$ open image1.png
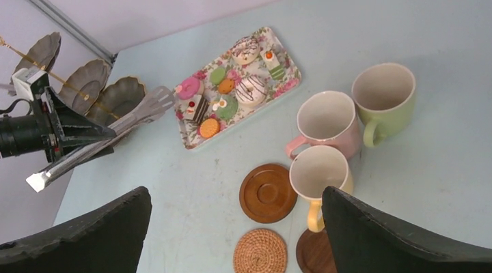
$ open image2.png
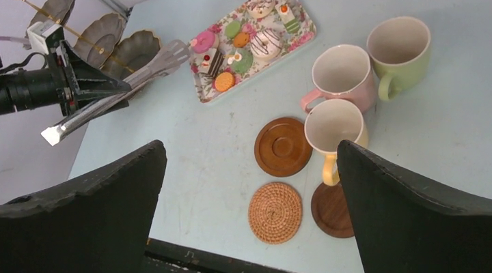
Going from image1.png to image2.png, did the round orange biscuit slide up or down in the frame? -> Up
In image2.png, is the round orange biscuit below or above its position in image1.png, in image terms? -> Above
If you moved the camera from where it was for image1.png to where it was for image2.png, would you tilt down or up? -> Down
